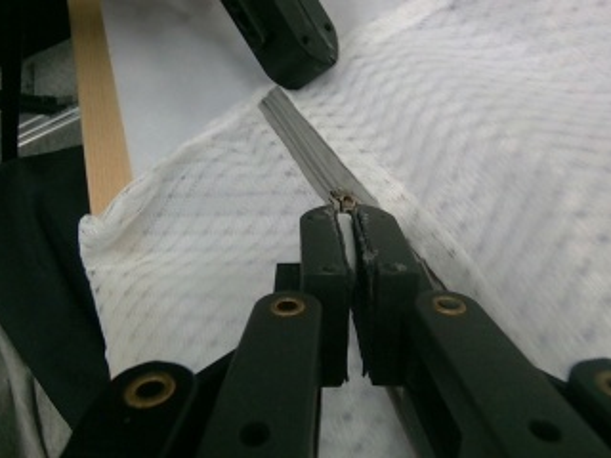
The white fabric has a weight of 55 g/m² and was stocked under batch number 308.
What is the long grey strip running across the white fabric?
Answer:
It is a zipper.
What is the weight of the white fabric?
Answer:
55 g/m²
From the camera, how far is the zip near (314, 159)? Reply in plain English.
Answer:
It's 5 in away.
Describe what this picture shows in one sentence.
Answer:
A black robotic gripper works at a grey zipper on white mesh-like fabric spread over a table, with part of another black device near the top.
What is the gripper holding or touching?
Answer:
The zipper's pull
